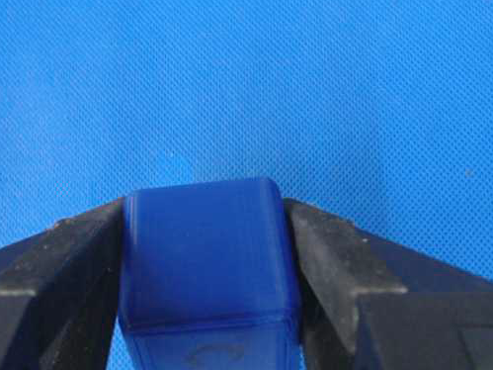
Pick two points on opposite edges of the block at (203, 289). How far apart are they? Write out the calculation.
Physical span ≈ 3.6 cm
Endpoints: (121, 291), (298, 288)
Apparent span = √((298 - 121)² + (291 - 288)²) = 177 px
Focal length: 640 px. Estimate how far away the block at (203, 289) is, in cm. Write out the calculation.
Distance from the camera = focal length · physical span / apparent span = 640 · 3.6 / 177 = 13.0 cm
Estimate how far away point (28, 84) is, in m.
0.23
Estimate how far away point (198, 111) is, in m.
0.22
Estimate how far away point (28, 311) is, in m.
0.09
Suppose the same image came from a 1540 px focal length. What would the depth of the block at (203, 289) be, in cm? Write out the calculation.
Distance from the camera = focal length · physical span / apparent span = 1540 · 3.6 / 177 = 31.3 cm
